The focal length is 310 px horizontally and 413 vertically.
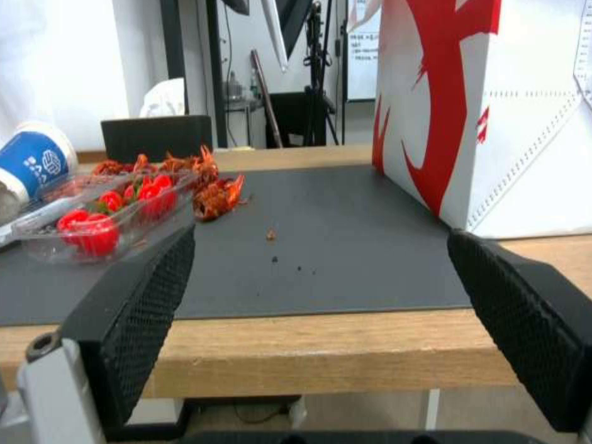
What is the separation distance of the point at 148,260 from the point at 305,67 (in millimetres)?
2790

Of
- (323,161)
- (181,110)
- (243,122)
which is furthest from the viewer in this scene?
(243,122)

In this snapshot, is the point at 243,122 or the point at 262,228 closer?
the point at 262,228

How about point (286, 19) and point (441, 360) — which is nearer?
point (441, 360)

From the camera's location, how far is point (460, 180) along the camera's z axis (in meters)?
0.276

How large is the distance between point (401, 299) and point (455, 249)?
0.090 meters

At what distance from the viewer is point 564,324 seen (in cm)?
7.3

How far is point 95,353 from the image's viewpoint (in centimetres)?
6.9

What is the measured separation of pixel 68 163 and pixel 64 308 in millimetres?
344

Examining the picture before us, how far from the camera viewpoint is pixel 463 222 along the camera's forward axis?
0.898 feet

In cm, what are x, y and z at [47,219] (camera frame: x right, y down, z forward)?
(-26.8, -0.2, 32.5)

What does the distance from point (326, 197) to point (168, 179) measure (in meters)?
0.223

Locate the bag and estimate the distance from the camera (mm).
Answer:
(495, 108), 248 mm

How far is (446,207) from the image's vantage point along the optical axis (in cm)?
30.1

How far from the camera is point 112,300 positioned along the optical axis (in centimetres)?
8.0

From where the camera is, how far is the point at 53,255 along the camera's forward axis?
279 mm

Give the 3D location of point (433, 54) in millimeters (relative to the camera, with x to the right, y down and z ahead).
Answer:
(141, -128, 308)

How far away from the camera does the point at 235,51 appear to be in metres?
2.657
